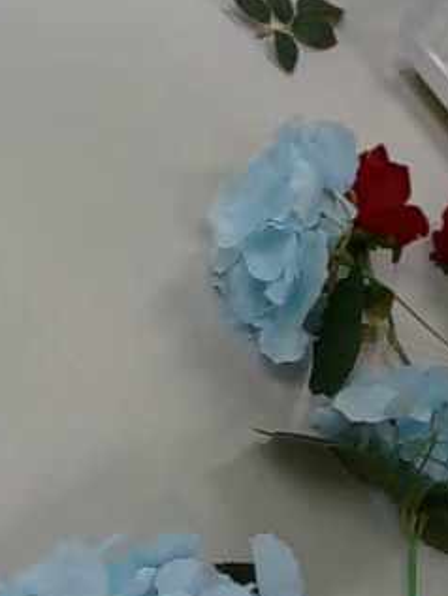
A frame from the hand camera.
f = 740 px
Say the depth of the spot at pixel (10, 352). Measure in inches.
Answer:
16.5
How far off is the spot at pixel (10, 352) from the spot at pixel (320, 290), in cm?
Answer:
19.4
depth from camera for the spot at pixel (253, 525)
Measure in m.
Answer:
0.429
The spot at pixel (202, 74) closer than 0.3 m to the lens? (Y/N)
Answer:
N
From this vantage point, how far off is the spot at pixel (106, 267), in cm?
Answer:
48.8
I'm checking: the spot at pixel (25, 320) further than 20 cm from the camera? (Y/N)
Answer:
Y
